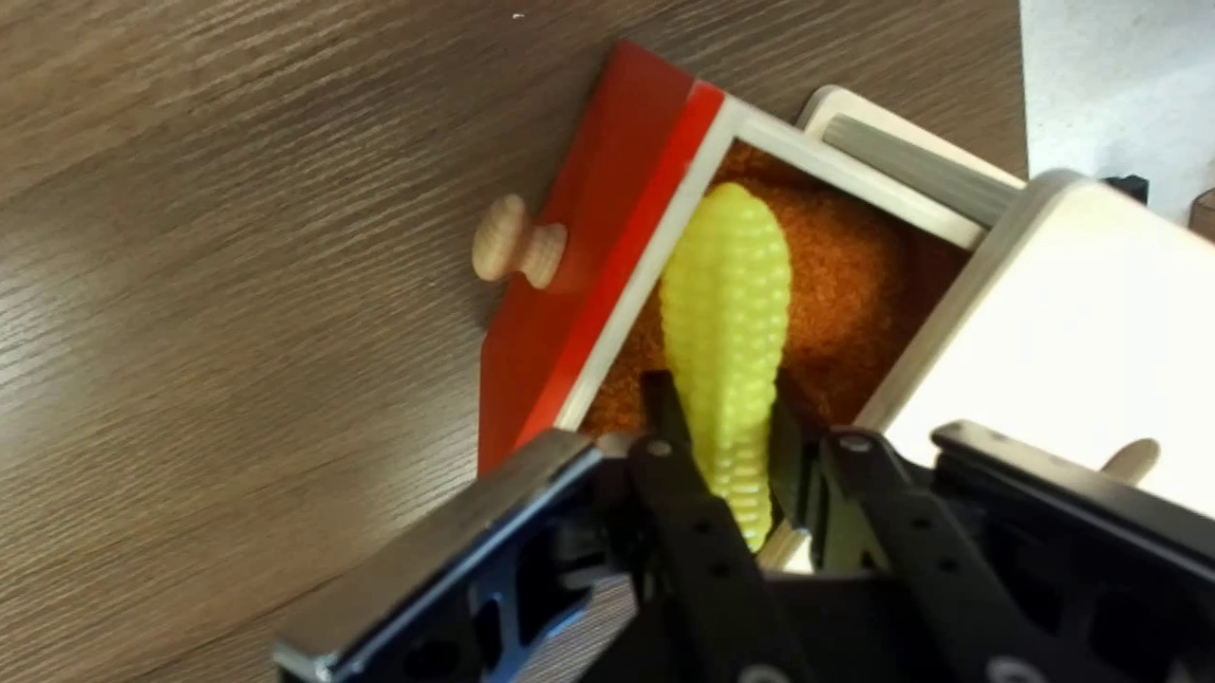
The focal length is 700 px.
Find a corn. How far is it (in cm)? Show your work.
Location: (727, 276)
Endpoints: (668, 361), (776, 369)
Size in the image = sqrt((776 - 668)^2 + (369 - 361)^2) = 108 px
Physical size: about 2.4 cm
Depth = focal length * physical size / size in the image = 700 * 2.4 / 108 = 15.6 cm
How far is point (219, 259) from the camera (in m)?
0.228
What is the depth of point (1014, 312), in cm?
14.4
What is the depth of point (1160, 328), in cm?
15.1
